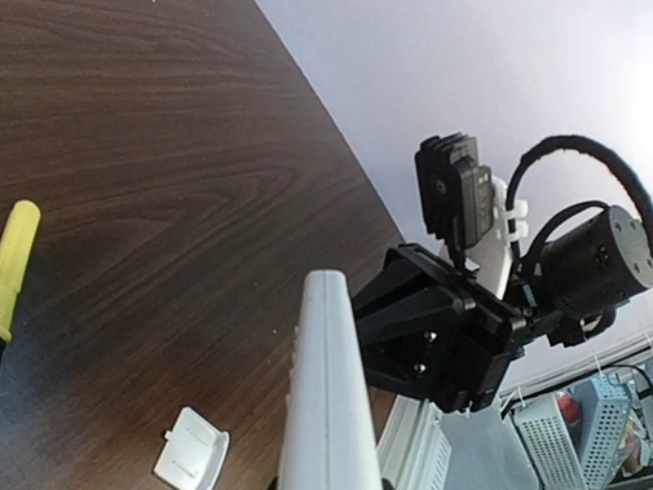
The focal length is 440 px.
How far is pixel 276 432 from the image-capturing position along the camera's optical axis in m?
0.29

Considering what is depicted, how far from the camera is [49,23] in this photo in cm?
27.9

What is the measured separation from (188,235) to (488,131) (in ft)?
1.84

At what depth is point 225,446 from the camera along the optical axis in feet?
0.80

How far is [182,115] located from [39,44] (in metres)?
0.15

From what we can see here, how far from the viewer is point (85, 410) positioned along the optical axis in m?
0.19

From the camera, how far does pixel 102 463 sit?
181 millimetres

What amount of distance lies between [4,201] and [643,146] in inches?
32.67

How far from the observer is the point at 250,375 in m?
0.30

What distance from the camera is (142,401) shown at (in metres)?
0.22

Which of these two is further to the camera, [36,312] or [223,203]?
[223,203]

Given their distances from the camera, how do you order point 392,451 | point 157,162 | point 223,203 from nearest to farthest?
1. point 157,162
2. point 223,203
3. point 392,451

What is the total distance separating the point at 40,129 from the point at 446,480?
545 mm

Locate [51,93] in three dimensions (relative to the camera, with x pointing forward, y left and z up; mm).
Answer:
(258, 197, 111)

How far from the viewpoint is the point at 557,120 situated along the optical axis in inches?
25.25

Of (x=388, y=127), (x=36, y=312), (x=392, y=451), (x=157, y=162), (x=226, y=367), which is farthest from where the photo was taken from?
(x=388, y=127)

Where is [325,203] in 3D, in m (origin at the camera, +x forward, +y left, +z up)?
(0.547, 0.002, 0.052)

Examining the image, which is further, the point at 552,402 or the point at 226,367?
the point at 552,402

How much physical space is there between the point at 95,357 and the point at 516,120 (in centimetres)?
69.4

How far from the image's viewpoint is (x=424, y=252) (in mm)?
265

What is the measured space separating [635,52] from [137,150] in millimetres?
755

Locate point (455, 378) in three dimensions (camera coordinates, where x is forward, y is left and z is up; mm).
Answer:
(227, -72, -73)

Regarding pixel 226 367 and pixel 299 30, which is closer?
pixel 226 367
